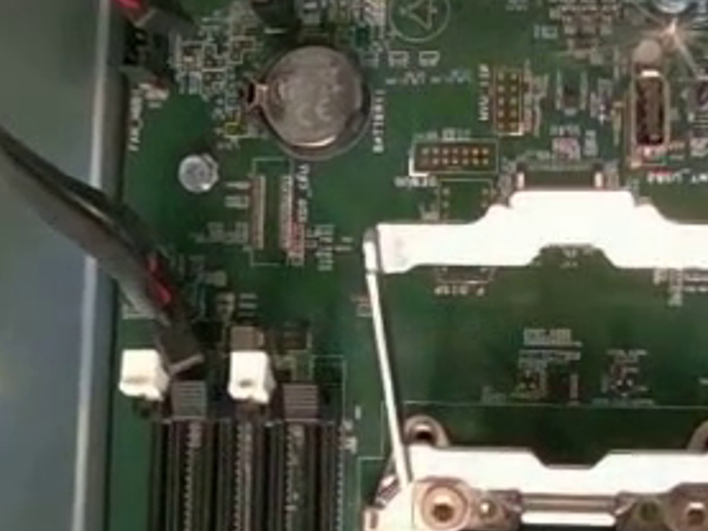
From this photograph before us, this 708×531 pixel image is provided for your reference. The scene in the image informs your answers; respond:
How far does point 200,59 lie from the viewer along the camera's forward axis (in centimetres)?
21.2

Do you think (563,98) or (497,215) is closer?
(497,215)

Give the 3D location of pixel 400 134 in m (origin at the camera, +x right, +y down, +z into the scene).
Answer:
(0.009, -0.026, 0.202)

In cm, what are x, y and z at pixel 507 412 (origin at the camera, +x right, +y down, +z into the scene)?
(2.9, 2.8, 19.2)

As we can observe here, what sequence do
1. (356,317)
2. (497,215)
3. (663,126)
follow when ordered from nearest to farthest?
(497,215) < (663,126) < (356,317)

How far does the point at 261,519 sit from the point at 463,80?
0.307 feet

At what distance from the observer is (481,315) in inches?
7.69

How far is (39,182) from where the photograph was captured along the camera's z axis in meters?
0.145

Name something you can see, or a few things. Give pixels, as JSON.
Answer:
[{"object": "cpu cover", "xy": [571, 241]}]

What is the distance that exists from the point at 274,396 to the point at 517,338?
0.154ft

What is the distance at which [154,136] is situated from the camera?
0.213m

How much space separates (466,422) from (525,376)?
0.047ft

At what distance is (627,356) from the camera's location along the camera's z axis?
18.9 centimetres

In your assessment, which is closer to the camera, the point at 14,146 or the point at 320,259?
the point at 14,146

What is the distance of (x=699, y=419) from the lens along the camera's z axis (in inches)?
7.29

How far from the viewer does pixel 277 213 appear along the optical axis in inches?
8.09

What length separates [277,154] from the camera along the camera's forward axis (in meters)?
0.207
